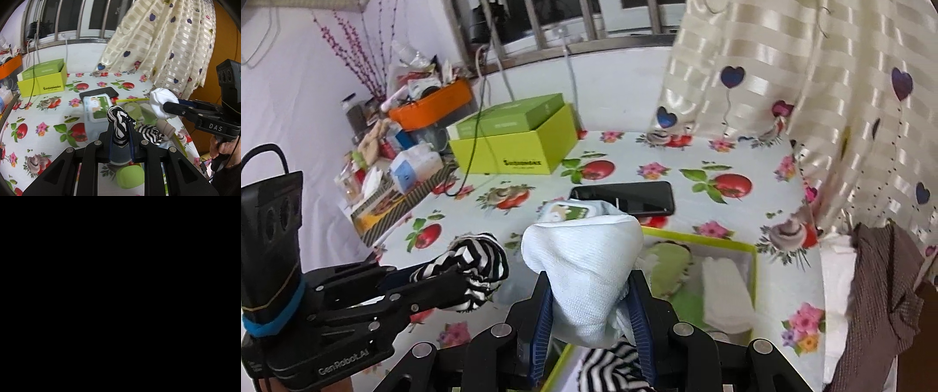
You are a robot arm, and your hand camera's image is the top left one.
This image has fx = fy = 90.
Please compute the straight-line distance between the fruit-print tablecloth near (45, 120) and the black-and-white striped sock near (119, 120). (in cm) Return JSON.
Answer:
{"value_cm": 28.9}
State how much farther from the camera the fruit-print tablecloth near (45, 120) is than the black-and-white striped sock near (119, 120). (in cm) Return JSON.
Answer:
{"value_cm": 12.3}
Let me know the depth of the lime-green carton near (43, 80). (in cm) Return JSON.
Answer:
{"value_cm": 29.6}
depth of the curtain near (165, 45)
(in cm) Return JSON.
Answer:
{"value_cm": 47.3}
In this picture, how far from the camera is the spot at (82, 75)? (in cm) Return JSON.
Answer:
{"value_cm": 51.8}
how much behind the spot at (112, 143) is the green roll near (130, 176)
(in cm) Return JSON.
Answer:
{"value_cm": 4.0}
